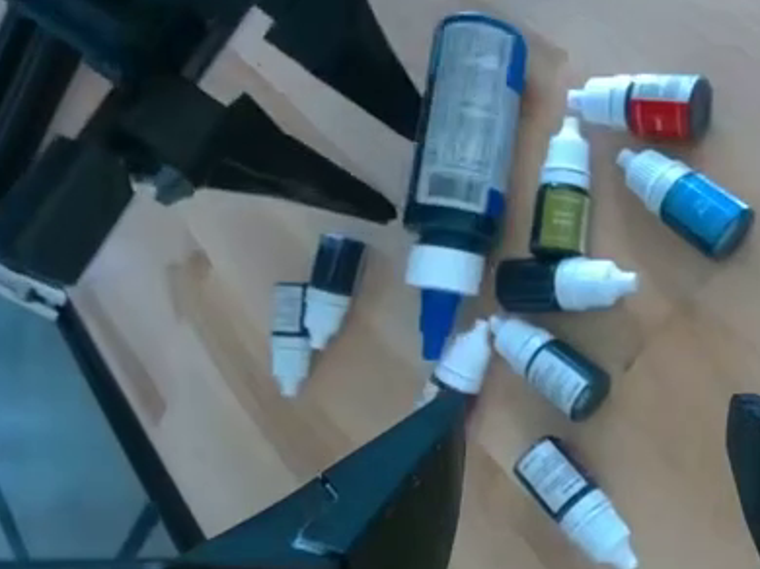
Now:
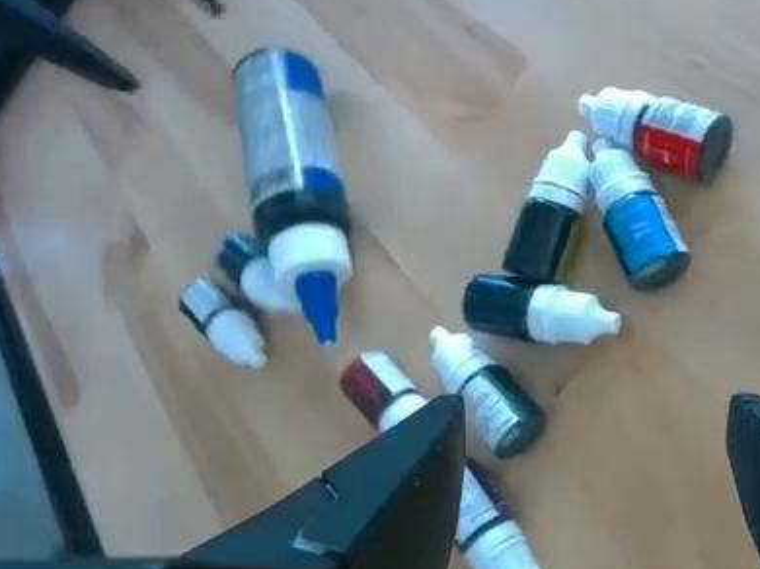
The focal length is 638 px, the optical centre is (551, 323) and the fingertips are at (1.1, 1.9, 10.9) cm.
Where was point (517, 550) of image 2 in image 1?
[607, 514]
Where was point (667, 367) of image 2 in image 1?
[724, 330]
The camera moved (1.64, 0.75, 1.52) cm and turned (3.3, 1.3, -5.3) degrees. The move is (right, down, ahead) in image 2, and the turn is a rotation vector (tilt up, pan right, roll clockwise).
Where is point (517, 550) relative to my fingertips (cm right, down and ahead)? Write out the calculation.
Match in image 1: (607, 514)
Lens distortion: small
Without the rotation = (607, 514) rotated by (-3.3, -1.3, 5.3) degrees = (573, 558)
Shift in x = 573 - 517 = 56 px
Pixels from centre = 573 - 551 = 22 px
Depth = (focal length · move right - pixels from centre · move ahead) / shift = (638 · 1.64 - 22 · 1.52) / 56 = (1046.32 - 33.44) / 56 = 1012.88 / 56 = 18.1 cm
Right of the camera = (x - centre x) · depth / focal length = (517 - 551) · 18.1 / 638 = -1.0 cm
Down from the camera = (y - centre y) · depth / focal length = (550 - 323) · 18.1 / 638 = 6.4 cm
Offset = (right, down, depth) - fingertips = (-1.0, 6.4, 18.1) - (1.1, 1.9, 10.9) = (-2.1, 4.5, 7.2) cm
Would closing now pinch that exact spot? no
